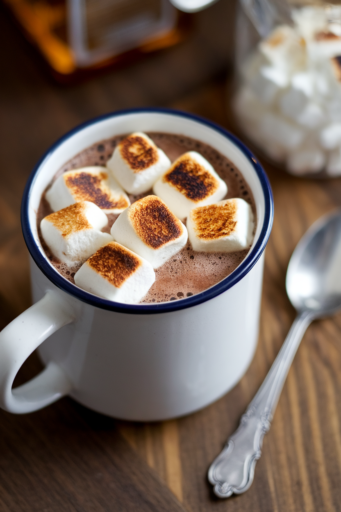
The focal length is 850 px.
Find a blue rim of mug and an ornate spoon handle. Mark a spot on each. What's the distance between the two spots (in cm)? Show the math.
Blue rim of mug: pixel (152, 306), depth ≈ 26.4 cm
Ornate spoon handle: pixel (255, 421), depth ≈ 32.1 cm
Offset in the image plane ≈ 6.0 cm
Depth offset = 32.1 − 26.4 = 5.7 cm
Distance = √(offset in the image plane² + depth offset²) = √(6.0² + 5.7²) = 8.3 cm
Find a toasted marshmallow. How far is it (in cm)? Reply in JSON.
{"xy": [88, 190], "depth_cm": 30.1}
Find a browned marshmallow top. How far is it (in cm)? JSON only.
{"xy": [93, 189], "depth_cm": 30.2}
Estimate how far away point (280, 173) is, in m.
0.400
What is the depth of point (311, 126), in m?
0.377
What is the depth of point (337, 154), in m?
0.387
